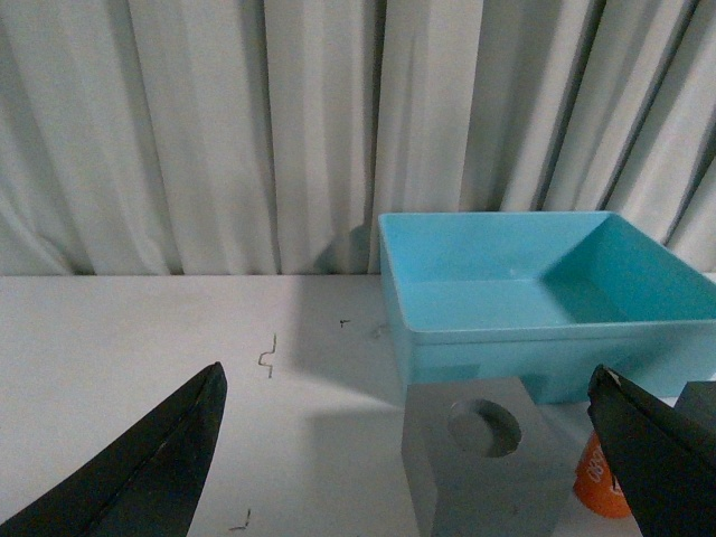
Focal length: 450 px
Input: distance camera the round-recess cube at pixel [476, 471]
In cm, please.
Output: About 28.0 centimeters.
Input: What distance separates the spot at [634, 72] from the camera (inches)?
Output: About 19.3 inches.
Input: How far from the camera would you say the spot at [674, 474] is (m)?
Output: About 0.076 meters.
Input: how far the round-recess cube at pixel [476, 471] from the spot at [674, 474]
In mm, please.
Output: About 223 millimeters.
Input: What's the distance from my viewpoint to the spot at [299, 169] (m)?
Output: About 0.539 meters.
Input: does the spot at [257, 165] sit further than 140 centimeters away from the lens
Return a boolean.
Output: False
